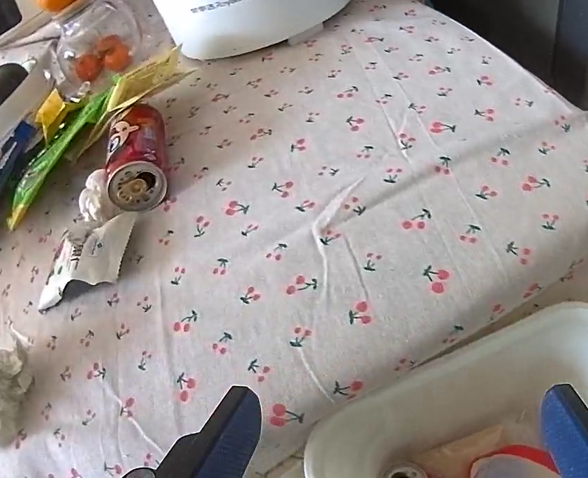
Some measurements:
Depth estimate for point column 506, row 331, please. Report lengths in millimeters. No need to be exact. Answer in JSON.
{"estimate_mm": 235}
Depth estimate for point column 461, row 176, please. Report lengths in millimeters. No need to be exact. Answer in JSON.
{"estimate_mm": 250}
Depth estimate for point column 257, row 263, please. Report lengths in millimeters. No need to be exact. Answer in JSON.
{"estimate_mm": 263}
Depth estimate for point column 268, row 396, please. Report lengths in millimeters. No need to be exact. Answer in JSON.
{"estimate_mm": 210}
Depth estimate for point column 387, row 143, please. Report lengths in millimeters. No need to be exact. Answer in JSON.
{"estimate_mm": 288}
